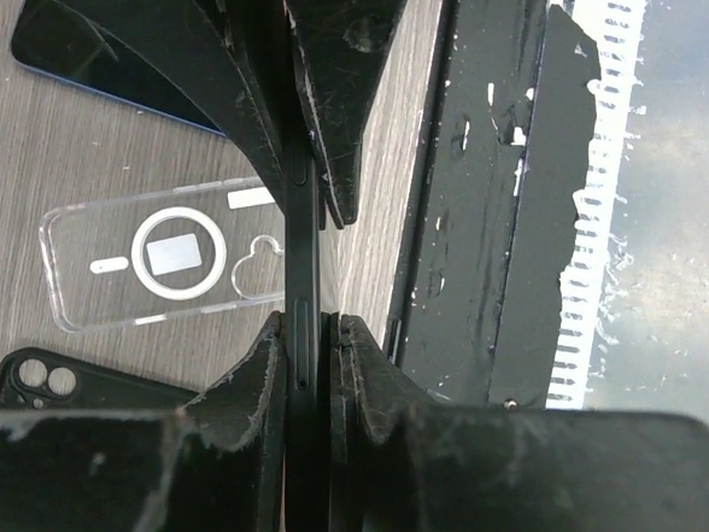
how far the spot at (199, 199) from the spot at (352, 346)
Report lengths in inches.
9.0
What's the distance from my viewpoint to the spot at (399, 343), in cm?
33.7
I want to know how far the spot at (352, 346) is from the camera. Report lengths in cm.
11.2
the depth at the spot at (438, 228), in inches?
13.4
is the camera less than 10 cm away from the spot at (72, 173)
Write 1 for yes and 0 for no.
0
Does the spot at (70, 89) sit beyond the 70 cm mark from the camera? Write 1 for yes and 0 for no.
0
